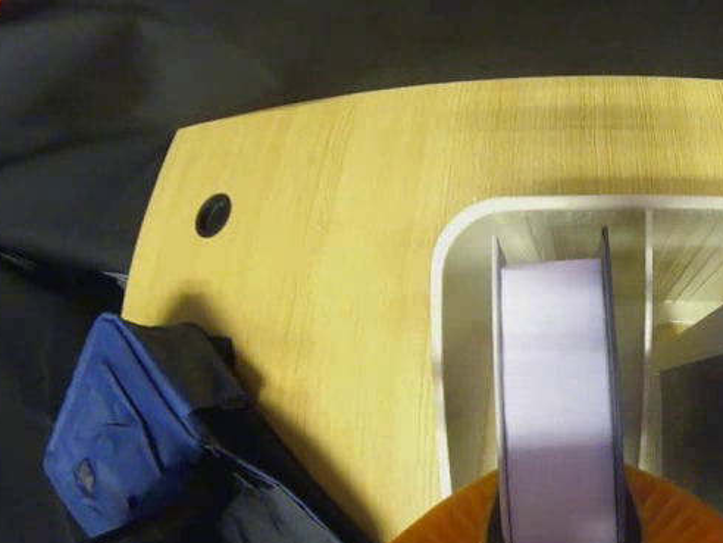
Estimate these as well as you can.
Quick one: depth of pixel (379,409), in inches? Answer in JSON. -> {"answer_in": 14.3}
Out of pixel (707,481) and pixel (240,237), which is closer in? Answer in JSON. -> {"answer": "pixel (707,481)"}
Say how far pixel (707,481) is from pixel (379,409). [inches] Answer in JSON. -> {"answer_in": 10.5}
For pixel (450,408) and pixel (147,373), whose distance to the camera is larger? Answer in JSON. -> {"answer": "pixel (147,373)"}
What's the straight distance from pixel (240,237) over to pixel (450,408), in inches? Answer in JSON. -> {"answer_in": 14.0}
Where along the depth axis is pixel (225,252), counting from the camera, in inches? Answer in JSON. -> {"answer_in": 19.2}
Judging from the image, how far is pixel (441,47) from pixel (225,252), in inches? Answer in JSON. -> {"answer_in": 12.1}
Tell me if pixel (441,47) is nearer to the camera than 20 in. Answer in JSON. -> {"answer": true}
